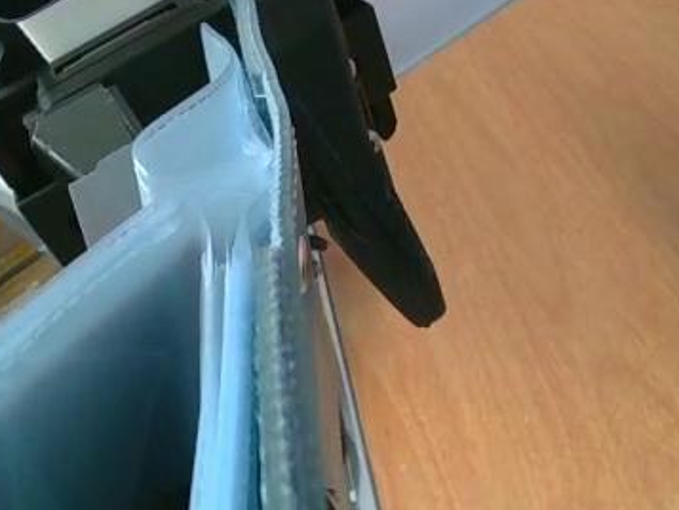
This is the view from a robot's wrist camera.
[request] Tell me the distance from the viewpoint to pixel <569, 375>.
[reply] about 42.1 cm
[request] Tell me the distance from the viewpoint to pixel <423, 354>.
[reply] about 48.2 cm
[request] Tell me the distance from the viewpoint to pixel <571, 349>.
[reply] about 43.0 cm
[request] Tell me the distance from the viewpoint to pixel <657, 431>.
[reply] about 37.8 cm
